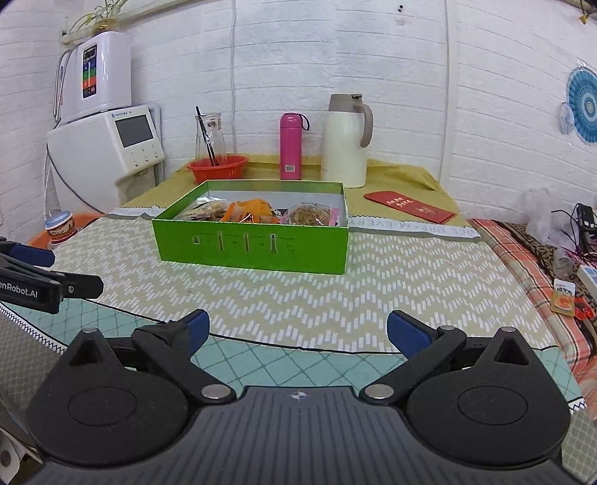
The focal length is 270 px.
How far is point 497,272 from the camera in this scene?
0.355m

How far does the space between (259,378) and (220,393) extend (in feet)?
0.618

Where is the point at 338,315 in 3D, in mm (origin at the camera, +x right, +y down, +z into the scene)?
(43, 79, 298)

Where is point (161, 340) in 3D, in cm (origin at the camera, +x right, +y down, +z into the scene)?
(-4.3, 3.1, 7.6)

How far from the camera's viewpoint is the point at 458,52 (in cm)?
59.3

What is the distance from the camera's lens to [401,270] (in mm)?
374

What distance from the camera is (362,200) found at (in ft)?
2.121

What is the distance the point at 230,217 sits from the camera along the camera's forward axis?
0.383 metres

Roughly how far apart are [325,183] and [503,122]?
2.246 feet

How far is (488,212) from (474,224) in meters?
0.122

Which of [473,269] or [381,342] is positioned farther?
[473,269]

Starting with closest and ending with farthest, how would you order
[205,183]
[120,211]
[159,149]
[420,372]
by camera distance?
[420,372] < [205,183] < [120,211] < [159,149]

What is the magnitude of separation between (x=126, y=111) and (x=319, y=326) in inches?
34.35

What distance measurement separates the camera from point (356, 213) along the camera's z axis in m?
0.564

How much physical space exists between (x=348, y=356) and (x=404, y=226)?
0.332 metres

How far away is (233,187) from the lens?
542mm

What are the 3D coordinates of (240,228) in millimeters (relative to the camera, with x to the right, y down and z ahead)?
(-75, -18, 350)

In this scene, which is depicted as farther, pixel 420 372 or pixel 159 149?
pixel 159 149

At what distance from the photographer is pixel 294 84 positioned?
740 mm

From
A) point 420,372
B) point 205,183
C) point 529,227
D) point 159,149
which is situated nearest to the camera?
point 420,372

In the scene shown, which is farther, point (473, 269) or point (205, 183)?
point (205, 183)

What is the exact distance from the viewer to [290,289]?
0.339 metres

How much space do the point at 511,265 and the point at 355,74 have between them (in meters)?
0.672
